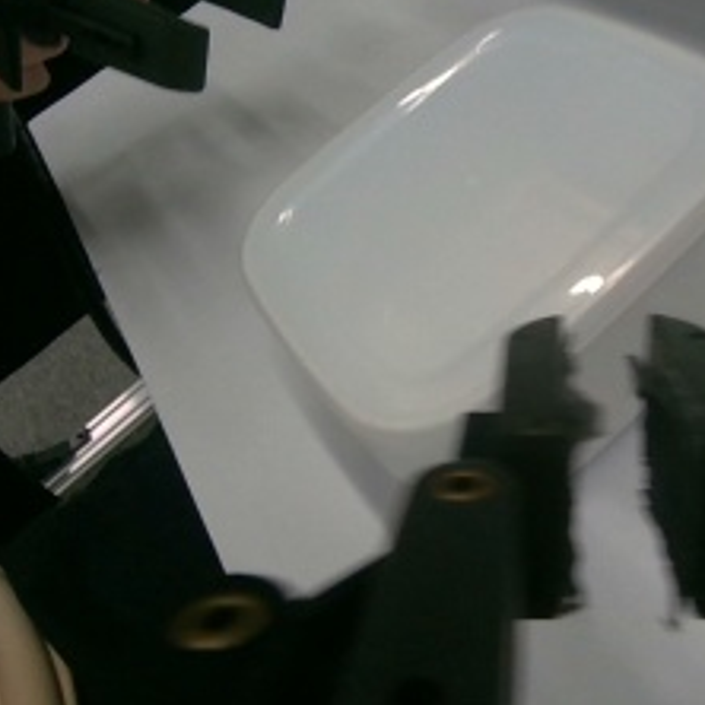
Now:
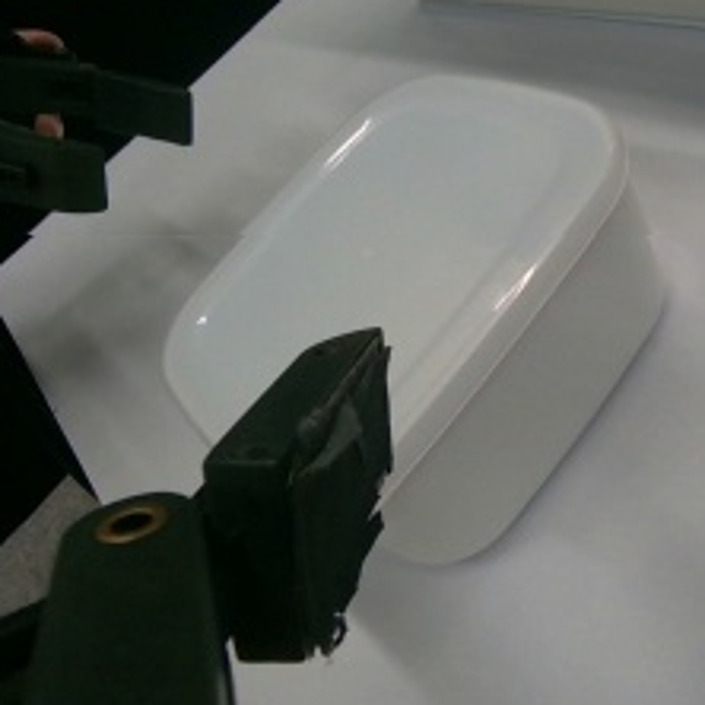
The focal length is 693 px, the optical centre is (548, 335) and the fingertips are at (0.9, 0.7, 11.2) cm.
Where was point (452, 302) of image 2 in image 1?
[559, 257]
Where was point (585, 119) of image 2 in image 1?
out of view
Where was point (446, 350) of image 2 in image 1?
[552, 305]
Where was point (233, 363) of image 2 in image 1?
[320, 264]
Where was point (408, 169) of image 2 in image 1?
[522, 105]
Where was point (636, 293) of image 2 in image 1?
out of view
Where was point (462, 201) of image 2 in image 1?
[578, 152]
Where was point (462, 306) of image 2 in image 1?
[570, 262]
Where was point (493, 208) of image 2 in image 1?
[612, 167]
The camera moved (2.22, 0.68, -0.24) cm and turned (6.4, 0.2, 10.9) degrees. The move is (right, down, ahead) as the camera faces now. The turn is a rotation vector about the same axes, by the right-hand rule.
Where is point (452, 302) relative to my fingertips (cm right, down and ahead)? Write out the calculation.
In image 1: (559, 257)
Lens distortion: small
With the camera's turn undone = (559, 257) rotated by (-6.4, -0.2, -10.9) degrees = (549, 334)
Parallax in x = 549 − 452 = 97 px
Pixels from centre = 549 − 548 = 1 px
Depth = (focal length × move right − pixels from centre × move ahead) / parallax = (693 × 2.22 − 1 × (-0.24)) / 97 = (1538.46 − (-0.24)) / 97 = 1538.7 / 97 = 15.9 cm
Right of the camera = (x − centre x) × depth / focal length = (452 − 548) × 15.9 / 693 = -2.2 cm
Down from the camera = (y − centre y) × depth / focal length = (302 − 335) × 15.9 / 693 = -0.8 cm
From the fingertips = (right, down, depth) − fingertips = (-2.2, -0.8, 15.9) − (0.9, 0.7, 11.2) = (-3.1, -1.5, 4.7) cm
If I closed now, would that point be between the fingertips? no
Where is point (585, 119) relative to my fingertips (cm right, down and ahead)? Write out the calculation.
In image 1: out of view, so can't triangulate
Estimated depth ≈ 17.1 cm
Right of the camera = (x − centre x) × depth / focal length = (585 − 548) × 17.1 / 693 = 0.9 cm
Down from the camera = (y − centre y) × depth / focal length = (119 − 335) × 17.1 / 693 = -5.3 cm
From the fingertips = (right, down, depth) − fingertips = (0.9, -5.3, 17.1) − (0.9, 0.7, 11.2) = (0.0, -6.0, 5.9) cm
If I closed now, would that point be between the fingertips? no
